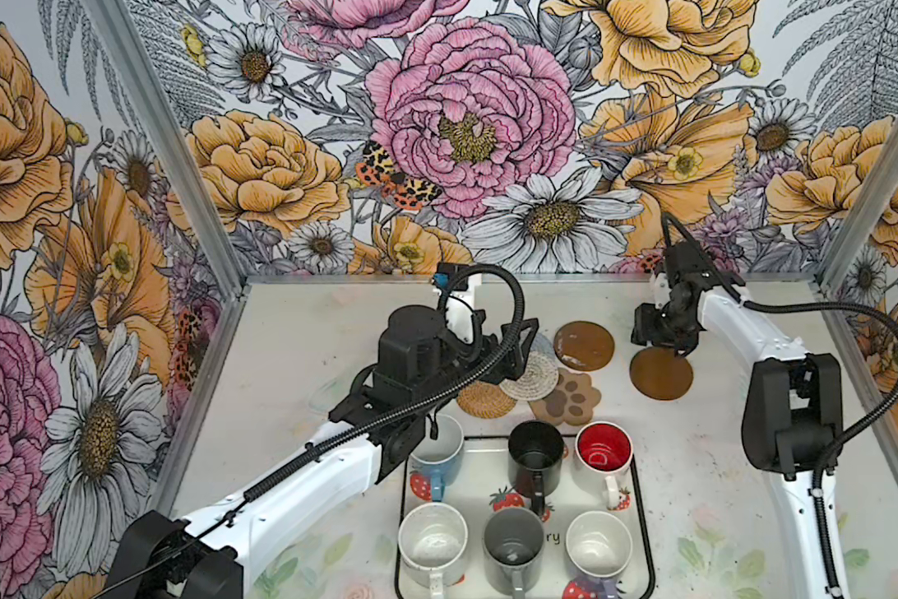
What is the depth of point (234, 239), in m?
1.212
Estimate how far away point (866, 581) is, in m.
0.866
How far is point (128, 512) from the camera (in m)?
0.932
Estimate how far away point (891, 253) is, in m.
1.102
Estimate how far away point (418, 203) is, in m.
1.157
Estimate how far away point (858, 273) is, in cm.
120.4
